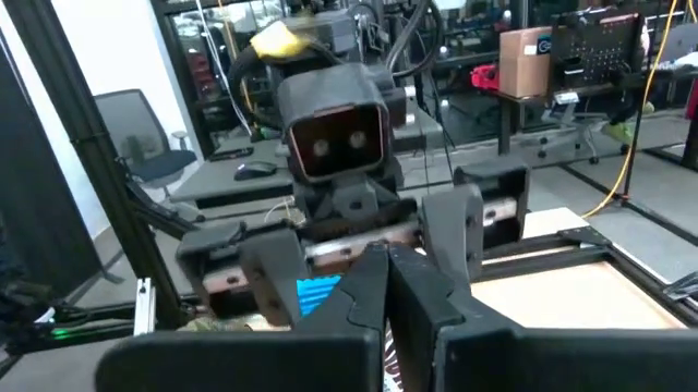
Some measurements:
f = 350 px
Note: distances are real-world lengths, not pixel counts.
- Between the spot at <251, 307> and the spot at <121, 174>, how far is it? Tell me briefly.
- Around 402 millimetres, point to point.
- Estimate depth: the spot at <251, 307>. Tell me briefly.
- I'd estimate 193 millimetres.
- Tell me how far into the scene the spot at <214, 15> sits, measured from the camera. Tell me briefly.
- About 3266 millimetres.
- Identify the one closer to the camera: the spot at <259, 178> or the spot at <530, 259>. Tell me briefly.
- Closer: the spot at <530, 259>
